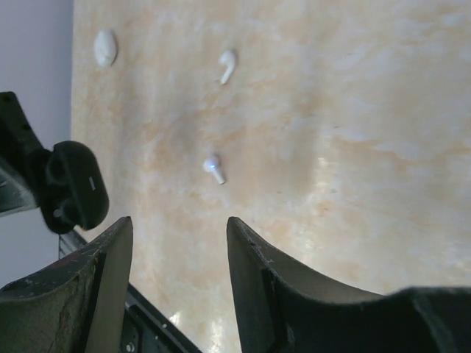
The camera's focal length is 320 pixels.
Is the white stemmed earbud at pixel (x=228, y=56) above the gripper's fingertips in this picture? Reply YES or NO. YES
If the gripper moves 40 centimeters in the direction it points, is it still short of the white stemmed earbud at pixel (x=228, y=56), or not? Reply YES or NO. NO
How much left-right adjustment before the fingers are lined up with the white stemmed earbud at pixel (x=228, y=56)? right by 4.2 centimeters
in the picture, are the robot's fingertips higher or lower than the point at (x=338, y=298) higher
